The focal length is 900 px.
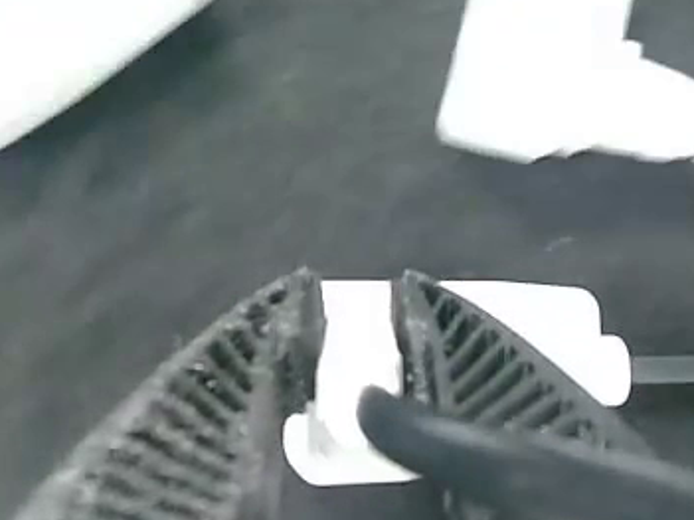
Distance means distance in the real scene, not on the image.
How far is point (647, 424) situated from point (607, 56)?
0.068m

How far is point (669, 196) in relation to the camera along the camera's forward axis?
17.1 cm

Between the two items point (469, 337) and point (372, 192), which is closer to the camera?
point (469, 337)

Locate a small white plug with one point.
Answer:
(542, 323)

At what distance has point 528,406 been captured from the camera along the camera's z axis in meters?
0.103

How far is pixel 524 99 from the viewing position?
0.156m

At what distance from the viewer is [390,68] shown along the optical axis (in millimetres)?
171

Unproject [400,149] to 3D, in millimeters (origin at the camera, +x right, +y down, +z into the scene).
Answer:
(10, -21, 169)

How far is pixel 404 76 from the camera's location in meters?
0.171

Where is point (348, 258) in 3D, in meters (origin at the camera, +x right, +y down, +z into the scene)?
(0.000, 0.000, 0.165)

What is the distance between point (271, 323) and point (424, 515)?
58mm

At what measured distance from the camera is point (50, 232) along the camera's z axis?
0.534ft

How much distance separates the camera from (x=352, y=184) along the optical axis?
0.548 feet

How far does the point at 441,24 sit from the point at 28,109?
7.7 cm

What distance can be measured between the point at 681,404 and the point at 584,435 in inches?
3.13

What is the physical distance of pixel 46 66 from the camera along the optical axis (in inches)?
5.82

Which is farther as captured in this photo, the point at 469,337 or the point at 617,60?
the point at 617,60
